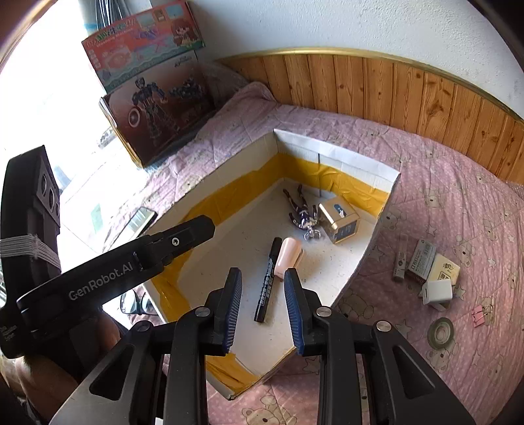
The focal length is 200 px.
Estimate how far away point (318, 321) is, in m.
0.07
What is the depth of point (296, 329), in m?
0.07
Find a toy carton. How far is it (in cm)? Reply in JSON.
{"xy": [157, 104], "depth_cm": 58.9}
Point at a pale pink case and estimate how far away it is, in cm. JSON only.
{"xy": [288, 257], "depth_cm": 26.8}
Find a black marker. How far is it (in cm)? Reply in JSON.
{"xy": [267, 282], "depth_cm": 27.6}
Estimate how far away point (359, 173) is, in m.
0.26
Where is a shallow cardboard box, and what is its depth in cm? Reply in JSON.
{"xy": [331, 153], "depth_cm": 27.4}
